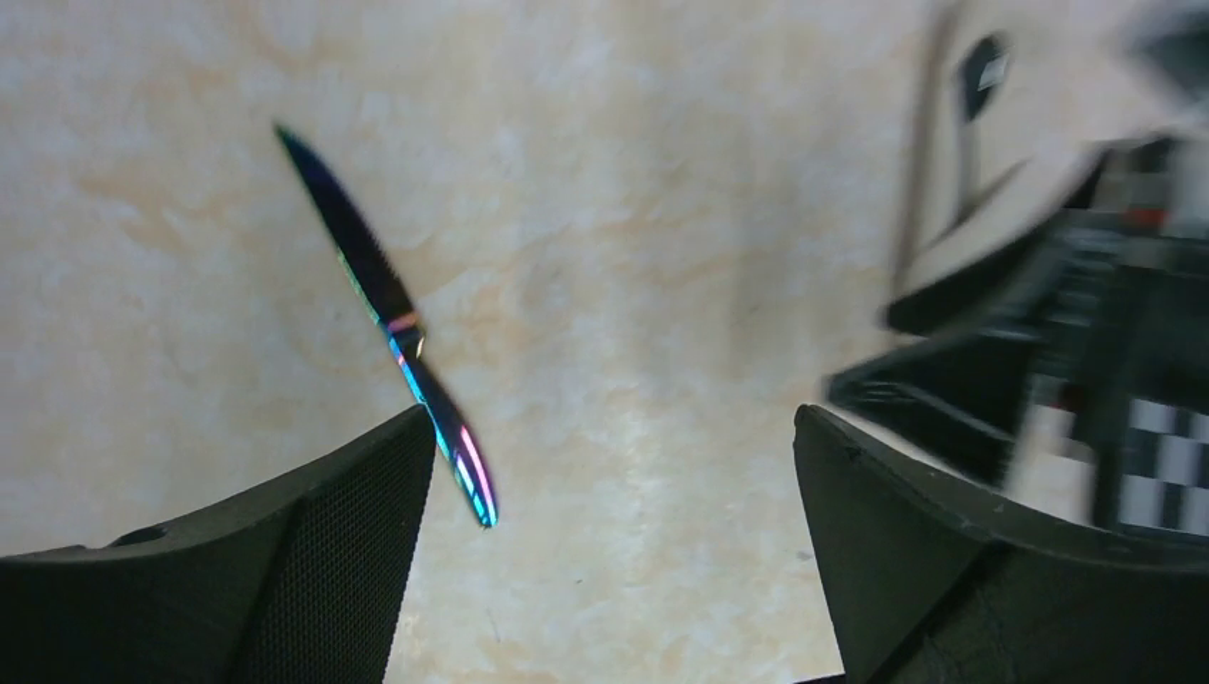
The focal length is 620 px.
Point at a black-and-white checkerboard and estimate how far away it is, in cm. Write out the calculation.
Pixel: (1165, 480)
Opposite edges: (1162, 530), (1173, 406)
Span in pixels = √((1173 − 1162)² + (530 − 406)²) = 124 px
Real span ≈ 4.0 cm
Depth = focal length × real span ÷ span in pixels = 620 × 4.0 ÷ 124 = 20.0 cm
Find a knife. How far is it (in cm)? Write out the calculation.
Pixel: (367, 267)
Opposite edges: (300, 138), (497, 510)
Span in pixels = √((497 − 300)² + (510 − 138)²) = 421 px
Real span ≈ 20.4 cm
Depth = focal length × real span ÷ span in pixels = 620 × 20.4 ÷ 421 = 30.0 cm
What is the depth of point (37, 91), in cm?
25.4
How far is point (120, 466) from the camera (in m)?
0.263
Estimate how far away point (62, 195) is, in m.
0.256
